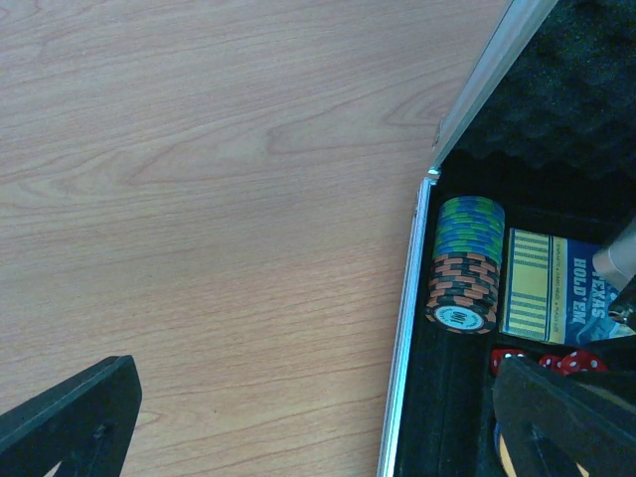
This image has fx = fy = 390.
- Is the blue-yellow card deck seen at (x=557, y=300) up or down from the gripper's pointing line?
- Down.
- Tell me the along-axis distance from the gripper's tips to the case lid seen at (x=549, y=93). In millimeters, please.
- Approximately 118 mm.
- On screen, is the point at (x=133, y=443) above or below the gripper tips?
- Below.
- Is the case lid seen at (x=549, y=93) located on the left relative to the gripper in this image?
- Nope.
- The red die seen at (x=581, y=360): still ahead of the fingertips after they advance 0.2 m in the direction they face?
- Nope.
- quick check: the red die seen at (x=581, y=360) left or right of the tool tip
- Right.
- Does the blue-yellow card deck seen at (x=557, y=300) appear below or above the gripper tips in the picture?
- Above.
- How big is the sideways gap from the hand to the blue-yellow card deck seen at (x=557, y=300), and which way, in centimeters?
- 14.2 cm to the right.
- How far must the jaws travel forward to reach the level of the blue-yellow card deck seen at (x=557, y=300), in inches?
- Approximately 4.7 in.
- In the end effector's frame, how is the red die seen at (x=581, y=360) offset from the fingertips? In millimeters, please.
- 145 mm to the right / 77 mm down / 93 mm forward.
